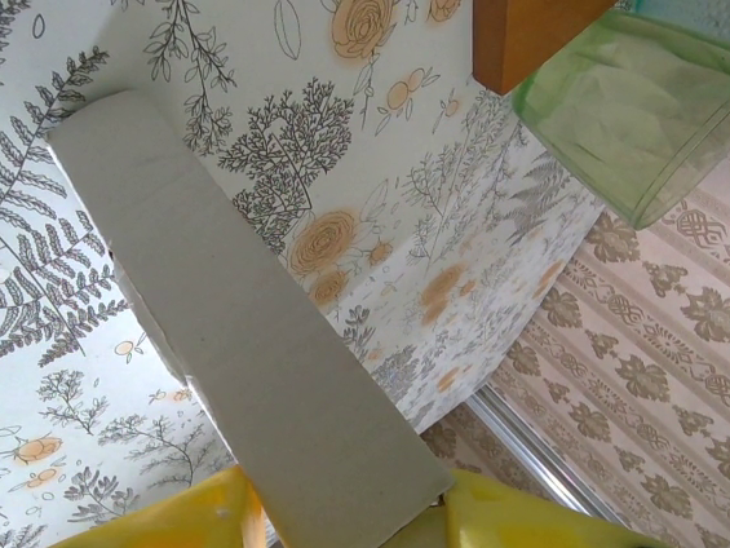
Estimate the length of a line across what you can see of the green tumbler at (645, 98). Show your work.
Physical size ≈ 9.2 cm
Opposite edges: (581, 33), (713, 166)
Apparent size = √((713 - 581)² + (166 - 33)²) = 187 px
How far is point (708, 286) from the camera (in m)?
0.516
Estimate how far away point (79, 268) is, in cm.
16.9
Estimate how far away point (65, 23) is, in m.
0.117
